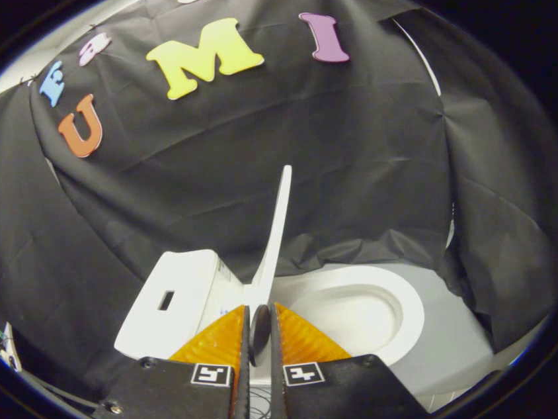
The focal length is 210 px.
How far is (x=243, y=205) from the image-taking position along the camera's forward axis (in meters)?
1.041

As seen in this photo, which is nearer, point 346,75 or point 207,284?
point 207,284

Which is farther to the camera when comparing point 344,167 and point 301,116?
point 344,167

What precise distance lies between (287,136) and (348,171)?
332 mm

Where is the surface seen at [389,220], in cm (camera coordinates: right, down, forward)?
(60.5, 5.6, 105.6)

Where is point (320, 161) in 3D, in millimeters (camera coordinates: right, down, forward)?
(188, -246, 914)

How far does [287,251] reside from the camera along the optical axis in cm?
122.5

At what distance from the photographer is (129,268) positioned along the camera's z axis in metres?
1.087

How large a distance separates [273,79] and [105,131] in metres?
0.860

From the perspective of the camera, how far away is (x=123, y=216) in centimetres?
100.6

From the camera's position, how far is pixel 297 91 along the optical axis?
2.354 feet

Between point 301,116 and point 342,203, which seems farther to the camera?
point 342,203

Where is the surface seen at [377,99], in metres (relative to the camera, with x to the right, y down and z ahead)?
(0.425, -0.539, 0.713)

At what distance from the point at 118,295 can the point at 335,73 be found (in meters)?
1.743

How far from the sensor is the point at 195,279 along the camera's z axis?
1.453 ft

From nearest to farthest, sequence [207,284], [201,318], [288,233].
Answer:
[201,318] → [207,284] → [288,233]

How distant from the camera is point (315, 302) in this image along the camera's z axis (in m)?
0.499

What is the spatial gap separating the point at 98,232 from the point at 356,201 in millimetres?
1497

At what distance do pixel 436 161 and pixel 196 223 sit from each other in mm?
1300

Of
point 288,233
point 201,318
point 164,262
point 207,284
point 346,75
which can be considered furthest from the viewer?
point 288,233

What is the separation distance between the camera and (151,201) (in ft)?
3.282

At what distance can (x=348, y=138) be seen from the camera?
843 millimetres

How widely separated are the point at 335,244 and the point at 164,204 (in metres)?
0.994
